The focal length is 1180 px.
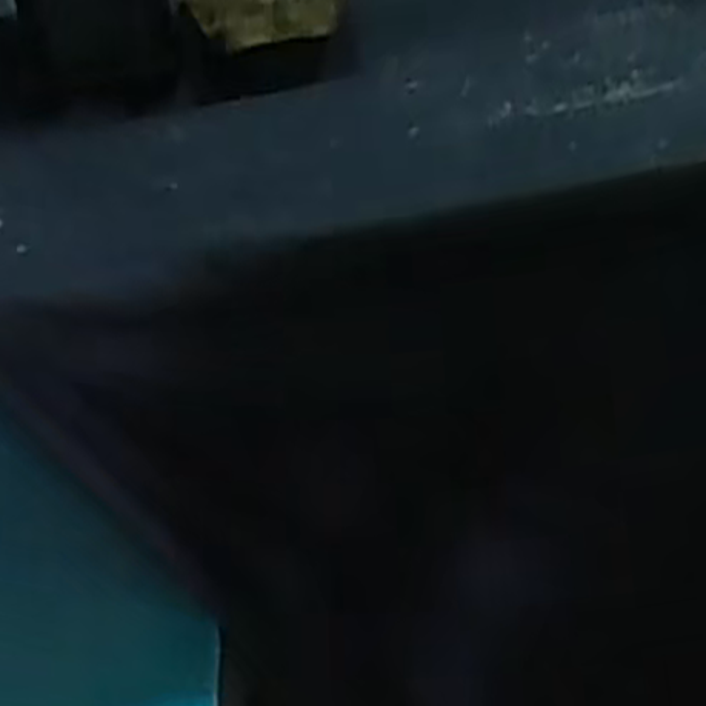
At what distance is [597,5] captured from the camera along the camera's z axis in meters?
0.832

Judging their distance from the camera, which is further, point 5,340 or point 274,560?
point 274,560

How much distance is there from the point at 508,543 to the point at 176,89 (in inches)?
17.02

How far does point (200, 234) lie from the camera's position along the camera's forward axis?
590mm

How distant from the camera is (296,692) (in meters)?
0.820

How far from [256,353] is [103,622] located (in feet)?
0.838

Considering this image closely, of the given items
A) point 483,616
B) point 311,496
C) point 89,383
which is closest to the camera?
point 89,383

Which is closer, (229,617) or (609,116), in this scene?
(609,116)

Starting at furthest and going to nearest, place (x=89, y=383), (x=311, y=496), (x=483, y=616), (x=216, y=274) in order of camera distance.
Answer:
(x=483, y=616) > (x=311, y=496) > (x=89, y=383) > (x=216, y=274)

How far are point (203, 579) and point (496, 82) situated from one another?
0.368m

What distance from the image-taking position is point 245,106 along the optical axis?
0.753 meters

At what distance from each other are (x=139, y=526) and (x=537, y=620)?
280 millimetres

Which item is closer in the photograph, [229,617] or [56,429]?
[56,429]

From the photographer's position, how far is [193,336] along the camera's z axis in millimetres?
629

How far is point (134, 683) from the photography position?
0.797m

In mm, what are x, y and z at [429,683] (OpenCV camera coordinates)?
(54, 235, 830)

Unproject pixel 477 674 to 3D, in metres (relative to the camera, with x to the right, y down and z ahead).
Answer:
(0.088, 0.228, 0.830)

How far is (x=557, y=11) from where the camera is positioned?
83.9 centimetres

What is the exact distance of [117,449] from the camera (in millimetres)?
704

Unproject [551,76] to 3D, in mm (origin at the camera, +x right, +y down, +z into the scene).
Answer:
(122, -171, 743)

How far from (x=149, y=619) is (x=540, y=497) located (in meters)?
0.272

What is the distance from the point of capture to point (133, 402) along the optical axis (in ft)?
2.208

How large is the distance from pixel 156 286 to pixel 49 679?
34.0cm
